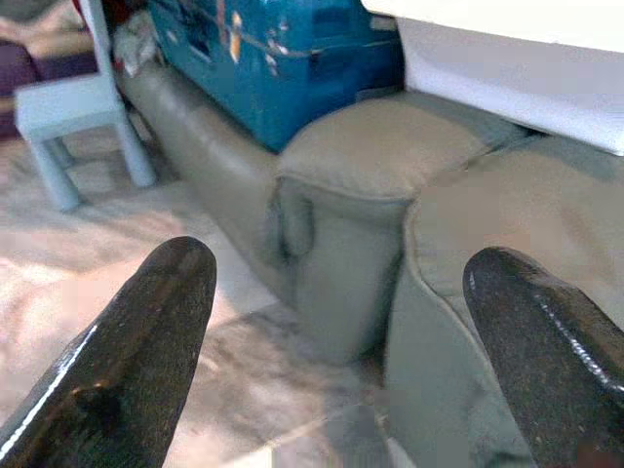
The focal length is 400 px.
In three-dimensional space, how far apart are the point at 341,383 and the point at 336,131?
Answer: 23.0 inches
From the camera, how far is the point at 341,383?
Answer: 34.9 inches
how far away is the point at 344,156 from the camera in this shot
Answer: 19.8 inches
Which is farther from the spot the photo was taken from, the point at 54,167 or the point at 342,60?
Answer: the point at 54,167
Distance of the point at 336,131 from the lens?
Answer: 21.4 inches
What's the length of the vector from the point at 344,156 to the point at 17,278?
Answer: 42.2 inches
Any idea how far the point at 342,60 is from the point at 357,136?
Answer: 5.6 inches
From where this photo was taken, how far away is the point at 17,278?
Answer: 43.3 inches
